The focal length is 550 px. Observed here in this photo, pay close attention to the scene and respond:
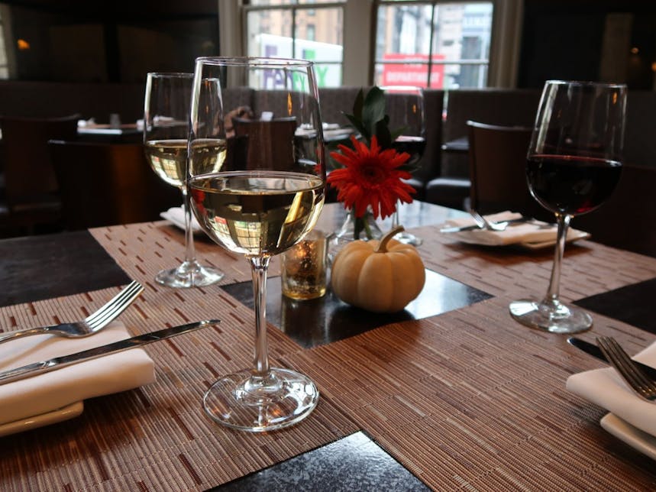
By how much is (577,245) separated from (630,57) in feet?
14.5

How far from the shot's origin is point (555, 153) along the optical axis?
0.73 m

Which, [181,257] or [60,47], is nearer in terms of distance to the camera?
[181,257]

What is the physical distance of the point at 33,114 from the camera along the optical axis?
5767 millimetres

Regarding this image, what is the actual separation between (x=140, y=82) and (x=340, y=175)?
22.4 ft

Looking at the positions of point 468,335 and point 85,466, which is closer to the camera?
point 85,466

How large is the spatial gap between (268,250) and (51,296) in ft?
1.49

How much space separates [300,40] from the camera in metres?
6.28

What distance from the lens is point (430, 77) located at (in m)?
5.51

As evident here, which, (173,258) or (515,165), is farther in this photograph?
(515,165)

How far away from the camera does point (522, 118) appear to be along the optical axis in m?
4.69

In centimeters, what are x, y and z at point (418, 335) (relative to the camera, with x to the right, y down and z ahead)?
(11, 11, 67)

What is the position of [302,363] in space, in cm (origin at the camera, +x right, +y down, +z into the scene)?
(-3, 13, 61)

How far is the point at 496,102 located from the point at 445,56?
2.97ft

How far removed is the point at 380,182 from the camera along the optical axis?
2.63 feet

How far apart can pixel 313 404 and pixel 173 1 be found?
7730mm

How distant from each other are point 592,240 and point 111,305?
1190 mm

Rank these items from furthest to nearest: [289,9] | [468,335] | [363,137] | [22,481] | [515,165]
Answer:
[289,9] → [515,165] → [363,137] → [468,335] → [22,481]

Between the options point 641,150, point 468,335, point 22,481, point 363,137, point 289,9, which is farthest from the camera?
point 289,9

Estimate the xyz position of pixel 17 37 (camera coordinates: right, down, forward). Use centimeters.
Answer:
(-346, -232, 623)

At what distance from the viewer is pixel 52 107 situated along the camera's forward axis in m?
5.98

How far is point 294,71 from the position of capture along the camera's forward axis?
47 cm

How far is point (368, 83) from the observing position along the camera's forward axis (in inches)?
225
